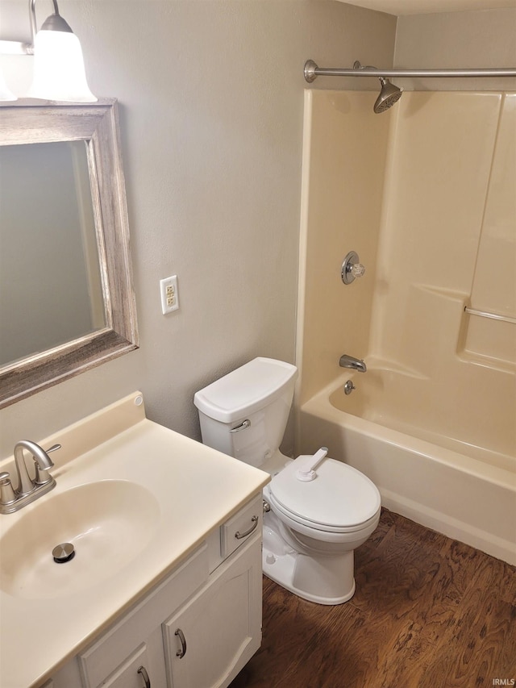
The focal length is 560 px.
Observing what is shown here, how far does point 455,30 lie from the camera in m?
2.38

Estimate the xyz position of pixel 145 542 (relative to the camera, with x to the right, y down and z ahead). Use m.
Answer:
(-0.27, 0.48, 1.37)

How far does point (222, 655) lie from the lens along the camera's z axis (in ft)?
5.17

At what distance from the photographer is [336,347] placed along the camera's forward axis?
2.69m

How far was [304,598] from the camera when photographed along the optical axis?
206 centimetres

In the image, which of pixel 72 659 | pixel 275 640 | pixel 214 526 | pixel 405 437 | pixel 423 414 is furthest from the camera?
pixel 423 414

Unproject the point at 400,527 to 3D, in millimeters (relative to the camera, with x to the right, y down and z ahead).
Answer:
(601, 773, 2381)

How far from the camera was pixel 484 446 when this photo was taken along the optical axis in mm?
2756

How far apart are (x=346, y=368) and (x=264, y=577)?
3.48 feet

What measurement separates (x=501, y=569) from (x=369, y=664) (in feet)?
2.23

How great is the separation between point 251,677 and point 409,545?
845 millimetres

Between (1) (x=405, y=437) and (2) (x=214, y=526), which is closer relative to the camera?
(2) (x=214, y=526)

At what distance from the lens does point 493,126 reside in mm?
2369

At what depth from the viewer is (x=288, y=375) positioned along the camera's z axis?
1989 mm

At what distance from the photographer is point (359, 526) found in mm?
1827

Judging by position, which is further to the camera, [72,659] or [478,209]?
[478,209]

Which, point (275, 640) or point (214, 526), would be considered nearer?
point (214, 526)

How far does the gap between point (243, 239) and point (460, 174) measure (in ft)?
3.89

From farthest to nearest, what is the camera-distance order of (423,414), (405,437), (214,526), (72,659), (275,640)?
(423,414)
(405,437)
(275,640)
(214,526)
(72,659)

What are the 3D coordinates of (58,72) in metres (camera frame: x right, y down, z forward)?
(-0.40, -0.54, 1.13)

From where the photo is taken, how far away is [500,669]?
5.89 feet

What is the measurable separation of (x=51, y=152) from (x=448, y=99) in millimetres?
1830

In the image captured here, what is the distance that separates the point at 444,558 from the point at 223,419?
1.12m
